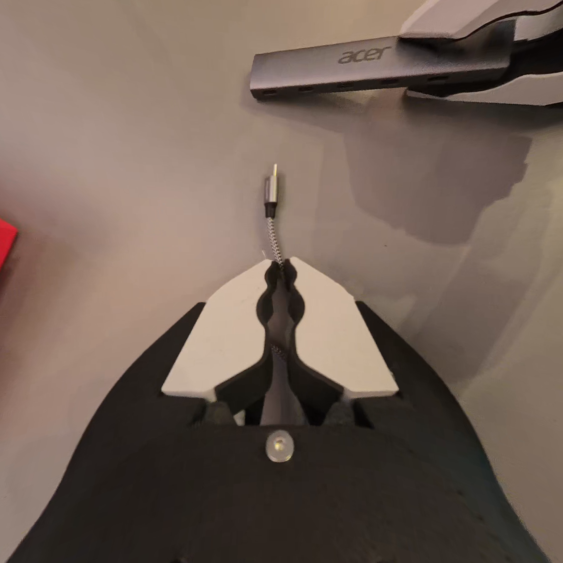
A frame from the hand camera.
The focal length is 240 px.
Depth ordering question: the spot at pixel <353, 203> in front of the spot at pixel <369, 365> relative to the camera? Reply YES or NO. NO
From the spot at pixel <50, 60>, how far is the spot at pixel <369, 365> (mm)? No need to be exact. ~250 mm
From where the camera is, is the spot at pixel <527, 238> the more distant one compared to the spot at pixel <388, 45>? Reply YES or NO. YES
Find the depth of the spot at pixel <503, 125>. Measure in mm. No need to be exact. ~135 mm
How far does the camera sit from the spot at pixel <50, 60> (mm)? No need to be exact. ~148 mm
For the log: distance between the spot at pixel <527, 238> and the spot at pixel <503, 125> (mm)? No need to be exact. ~66 mm
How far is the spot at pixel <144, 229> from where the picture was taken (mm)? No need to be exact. ~149 mm
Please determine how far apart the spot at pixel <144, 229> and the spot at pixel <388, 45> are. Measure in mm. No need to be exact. ~164 mm
